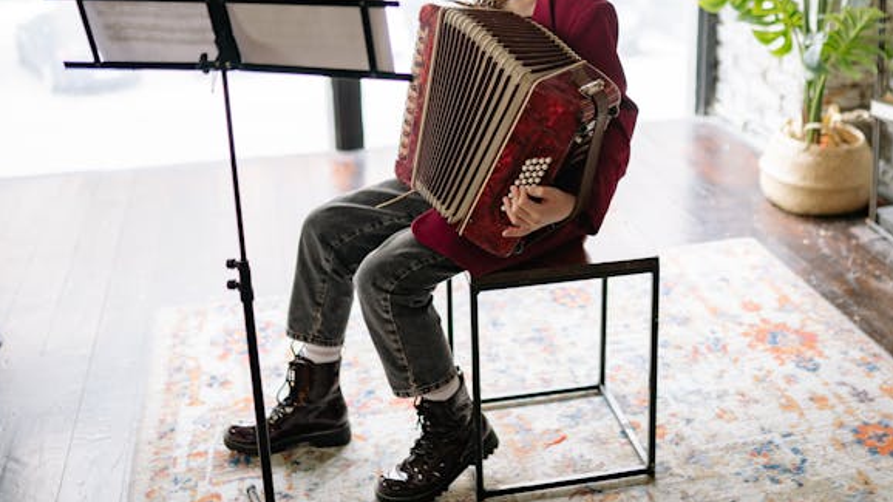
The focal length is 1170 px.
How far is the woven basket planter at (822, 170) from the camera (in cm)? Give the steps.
Endpoints: (758, 169), (872, 169)
True size ~ 34.1 cm
Apparent size = 872 - 758 = 114 px
Depth = focal length * true size / apparent size = 1170 * 34.1 / 114 = 350.0 cm
